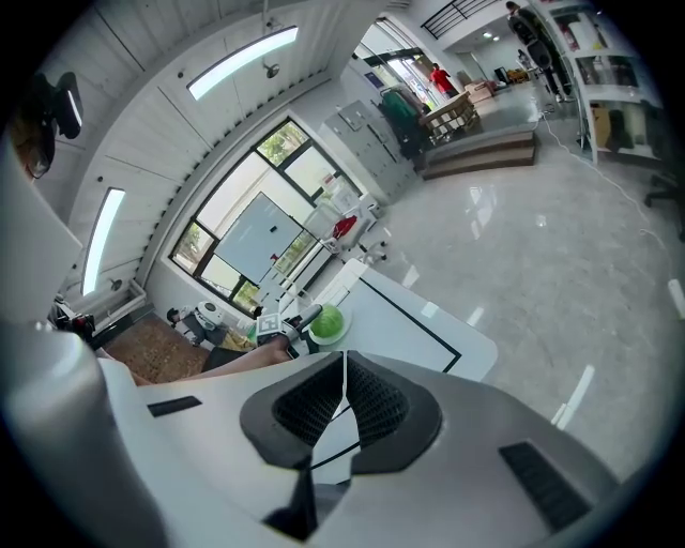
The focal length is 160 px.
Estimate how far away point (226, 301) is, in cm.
280.0
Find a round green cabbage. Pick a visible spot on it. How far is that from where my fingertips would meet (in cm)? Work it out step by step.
Where the fingertips would meet: pixel (333, 349), depth ≈ 10.7 cm
Round green cabbage: pixel (329, 322), depth ≈ 43.8 cm
Ahead = object depth − fingertip depth = 43.8 − 10.7 = 33.1 cm
Right of the fingertips ≈ -3.2 cm
Down from the fingertips ≈ 8.5 cm
Total distance = √(ahead² + right² + down²) = √(33.1² + (-3.2)² + 8.5²) = 34.3 cm
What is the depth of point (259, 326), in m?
0.376
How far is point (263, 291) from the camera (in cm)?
181.5
